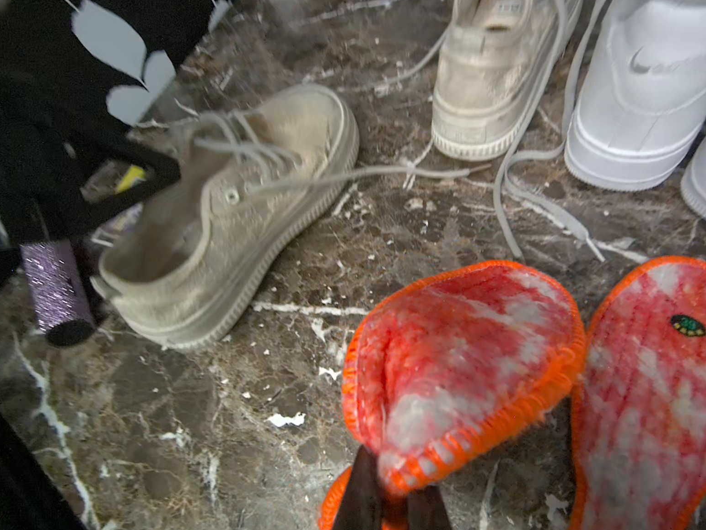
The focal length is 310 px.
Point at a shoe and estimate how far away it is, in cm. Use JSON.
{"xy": [237, 226], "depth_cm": 22.7}
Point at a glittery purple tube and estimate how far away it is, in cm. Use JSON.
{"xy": [54, 288], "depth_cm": 31.5}
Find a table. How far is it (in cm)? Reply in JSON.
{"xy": [190, 426], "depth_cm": 24.9}
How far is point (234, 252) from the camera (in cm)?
22.9
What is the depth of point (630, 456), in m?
0.152
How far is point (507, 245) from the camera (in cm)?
23.7
